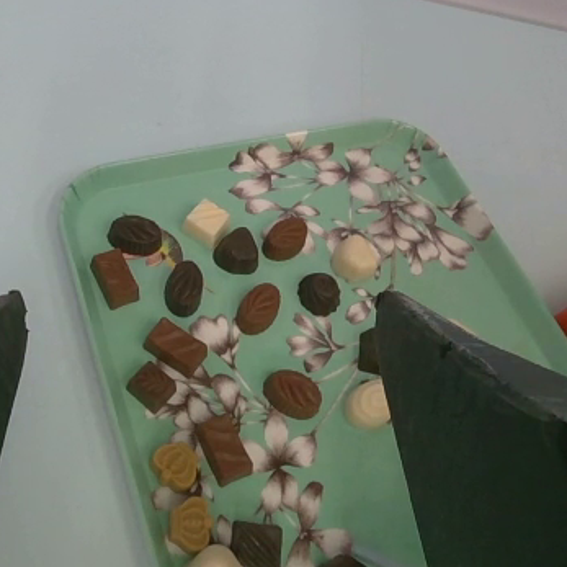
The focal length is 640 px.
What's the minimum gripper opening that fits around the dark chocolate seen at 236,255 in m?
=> 0.028 metres
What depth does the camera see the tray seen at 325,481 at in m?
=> 0.363 metres
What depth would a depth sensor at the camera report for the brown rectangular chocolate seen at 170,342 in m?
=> 0.381 metres
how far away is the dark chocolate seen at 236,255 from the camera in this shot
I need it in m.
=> 0.422 metres
